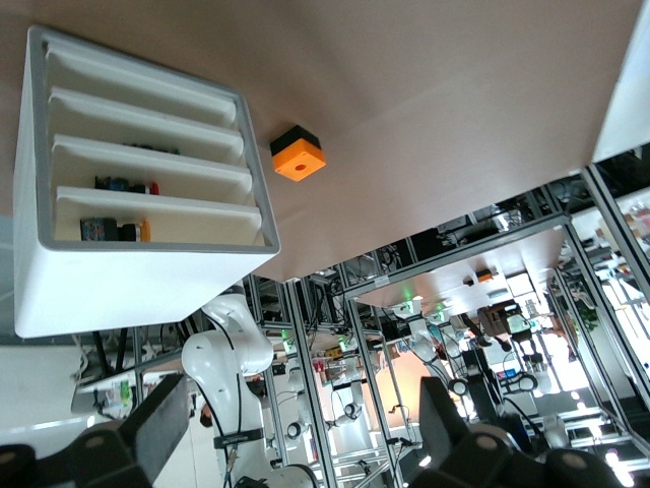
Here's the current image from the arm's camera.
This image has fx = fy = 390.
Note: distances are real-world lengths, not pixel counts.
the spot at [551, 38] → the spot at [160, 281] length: 770 mm
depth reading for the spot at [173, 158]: 514 mm
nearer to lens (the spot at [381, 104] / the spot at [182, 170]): The spot at [182, 170]
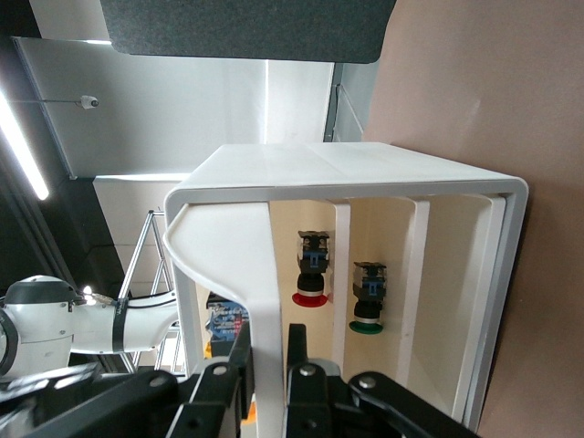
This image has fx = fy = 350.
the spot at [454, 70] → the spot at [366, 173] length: 211 mm
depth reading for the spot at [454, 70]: 410 mm
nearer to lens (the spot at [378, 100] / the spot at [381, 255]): The spot at [381, 255]
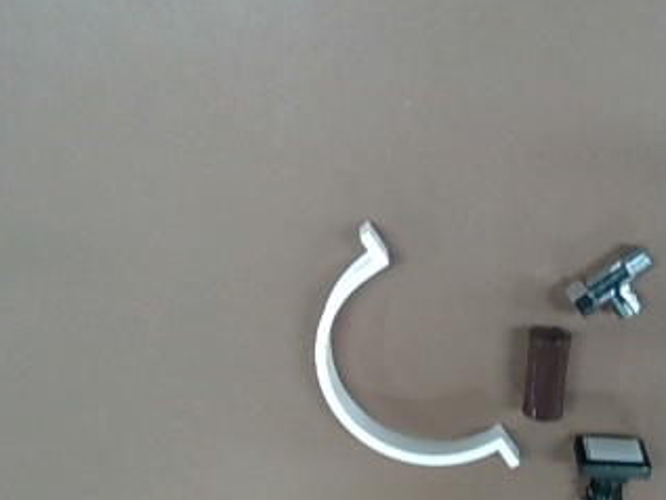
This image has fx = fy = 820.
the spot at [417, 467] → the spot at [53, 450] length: 266 mm
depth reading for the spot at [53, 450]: 625 mm
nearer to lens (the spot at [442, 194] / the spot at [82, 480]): The spot at [442, 194]
